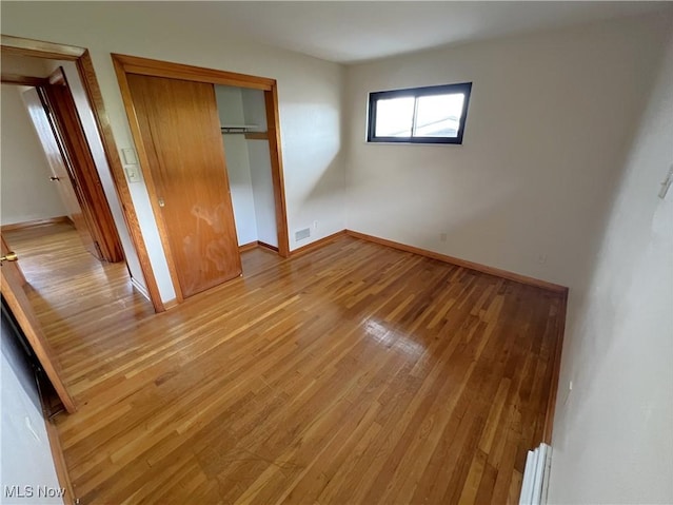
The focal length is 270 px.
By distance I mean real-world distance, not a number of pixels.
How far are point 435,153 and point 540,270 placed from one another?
5.52 feet

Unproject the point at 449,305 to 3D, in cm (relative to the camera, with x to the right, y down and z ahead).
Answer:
(108, 51, 257)

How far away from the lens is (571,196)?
245 centimetres

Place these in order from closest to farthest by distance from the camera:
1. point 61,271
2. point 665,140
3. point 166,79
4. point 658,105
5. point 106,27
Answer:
point 665,140 → point 658,105 → point 106,27 → point 166,79 → point 61,271

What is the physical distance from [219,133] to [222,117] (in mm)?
810

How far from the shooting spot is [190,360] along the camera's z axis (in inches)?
78.3

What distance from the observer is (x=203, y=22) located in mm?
2081

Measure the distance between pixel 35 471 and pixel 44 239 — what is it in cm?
493

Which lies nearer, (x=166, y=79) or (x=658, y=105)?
(x=658, y=105)

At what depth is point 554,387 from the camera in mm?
1716

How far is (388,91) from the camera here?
326 centimetres

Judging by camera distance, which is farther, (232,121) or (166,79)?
(232,121)

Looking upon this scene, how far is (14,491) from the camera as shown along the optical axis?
2.63 feet

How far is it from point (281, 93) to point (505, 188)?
2584 mm

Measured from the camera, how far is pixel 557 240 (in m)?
2.62

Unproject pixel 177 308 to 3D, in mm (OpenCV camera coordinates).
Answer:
(-1524, 536, 2582)

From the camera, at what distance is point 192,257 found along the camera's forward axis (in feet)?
8.84

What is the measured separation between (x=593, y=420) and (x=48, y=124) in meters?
5.04

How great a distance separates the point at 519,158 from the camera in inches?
103

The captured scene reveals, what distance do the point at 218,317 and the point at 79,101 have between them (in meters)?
2.05

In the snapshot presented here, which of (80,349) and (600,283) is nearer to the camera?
(600,283)

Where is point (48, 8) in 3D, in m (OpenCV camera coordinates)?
(-1.69, -1.43, 1.59)

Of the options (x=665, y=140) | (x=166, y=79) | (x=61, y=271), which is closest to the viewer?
(x=665, y=140)
